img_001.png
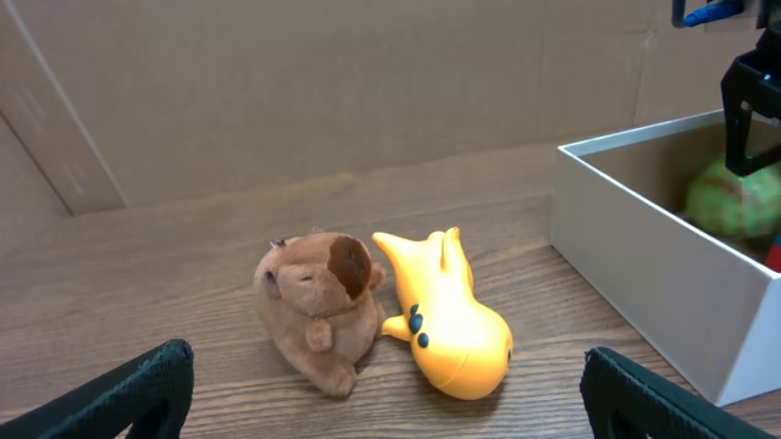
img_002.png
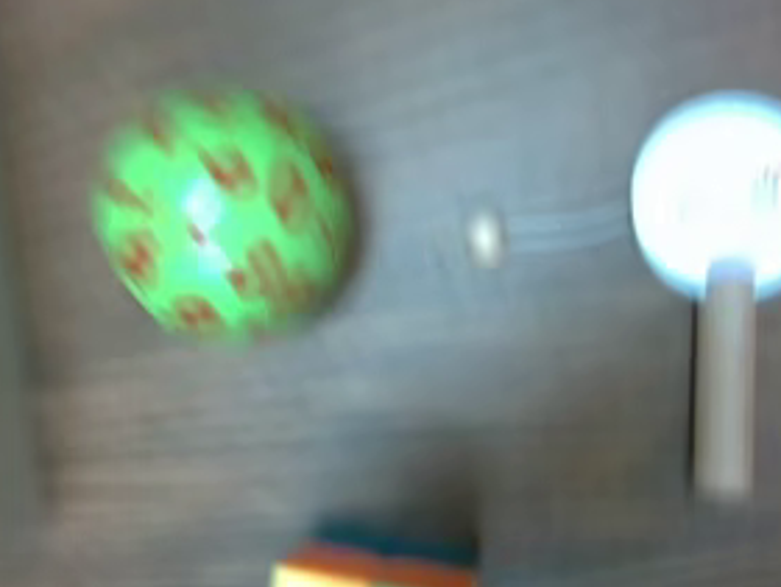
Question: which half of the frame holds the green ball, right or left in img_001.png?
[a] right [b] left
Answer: [a]

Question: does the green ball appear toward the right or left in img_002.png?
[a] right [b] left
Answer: [b]

